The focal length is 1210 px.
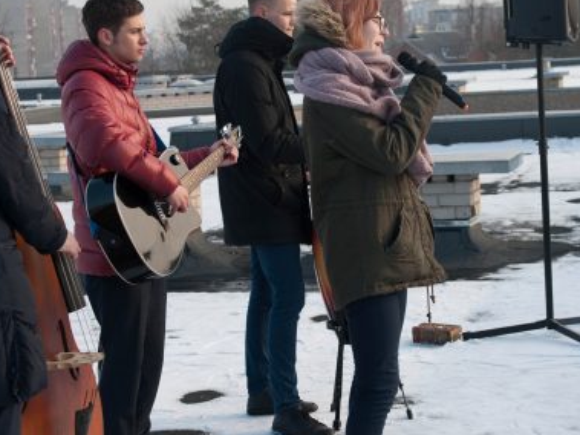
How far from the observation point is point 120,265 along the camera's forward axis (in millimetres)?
4269

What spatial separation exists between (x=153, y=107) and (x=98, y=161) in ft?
103

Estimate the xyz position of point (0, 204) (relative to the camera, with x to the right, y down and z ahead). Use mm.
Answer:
(-782, -35, 3322)

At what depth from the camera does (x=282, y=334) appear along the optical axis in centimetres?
528

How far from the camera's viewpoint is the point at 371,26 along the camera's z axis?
3.98m

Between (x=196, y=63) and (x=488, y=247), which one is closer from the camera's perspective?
(x=488, y=247)

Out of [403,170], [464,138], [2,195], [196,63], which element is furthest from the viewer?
[196,63]

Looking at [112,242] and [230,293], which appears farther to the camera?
[230,293]

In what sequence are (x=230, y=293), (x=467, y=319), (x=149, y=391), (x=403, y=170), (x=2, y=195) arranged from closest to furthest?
(x=2, y=195), (x=403, y=170), (x=149, y=391), (x=467, y=319), (x=230, y=293)

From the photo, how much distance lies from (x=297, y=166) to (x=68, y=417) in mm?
1980

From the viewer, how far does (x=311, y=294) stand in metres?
8.74

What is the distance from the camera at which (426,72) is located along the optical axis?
3972mm

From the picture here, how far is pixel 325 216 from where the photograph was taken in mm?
3946

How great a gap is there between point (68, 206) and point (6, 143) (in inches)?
463

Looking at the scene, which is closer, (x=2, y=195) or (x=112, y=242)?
(x=2, y=195)

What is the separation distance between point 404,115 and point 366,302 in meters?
0.61

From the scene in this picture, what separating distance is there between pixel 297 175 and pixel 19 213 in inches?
84.8

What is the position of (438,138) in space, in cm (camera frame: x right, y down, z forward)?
(248, -132, 2011)

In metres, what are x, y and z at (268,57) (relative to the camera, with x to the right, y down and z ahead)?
(-0.09, -0.68, 5.12)

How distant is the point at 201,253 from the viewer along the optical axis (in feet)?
35.5

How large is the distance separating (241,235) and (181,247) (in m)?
0.76

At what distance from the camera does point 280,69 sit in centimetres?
522

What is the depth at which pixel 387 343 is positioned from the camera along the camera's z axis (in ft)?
12.7
